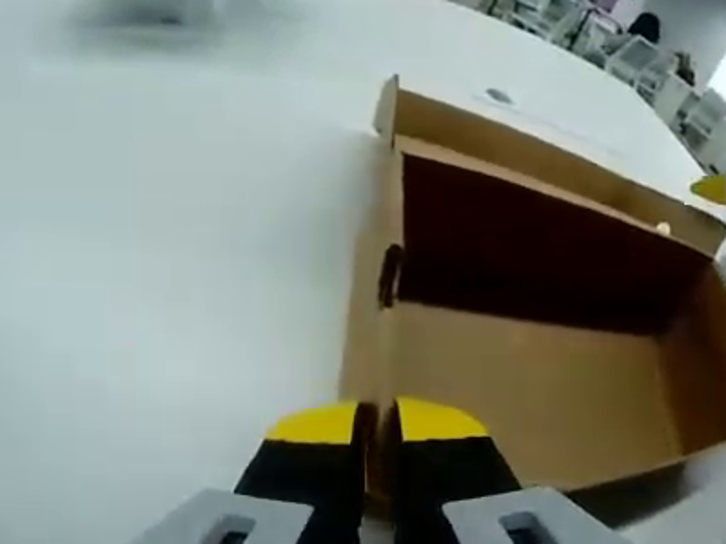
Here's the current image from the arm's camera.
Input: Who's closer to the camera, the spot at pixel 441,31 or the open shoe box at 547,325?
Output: The open shoe box at 547,325.
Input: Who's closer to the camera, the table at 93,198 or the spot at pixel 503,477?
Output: The spot at pixel 503,477.
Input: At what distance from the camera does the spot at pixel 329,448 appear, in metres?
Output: 0.087 m.
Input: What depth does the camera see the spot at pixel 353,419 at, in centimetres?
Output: 10.1 cm.
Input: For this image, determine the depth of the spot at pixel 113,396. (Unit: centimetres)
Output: 16.1 cm.
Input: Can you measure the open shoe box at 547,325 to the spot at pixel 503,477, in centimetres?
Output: 18.9 cm.
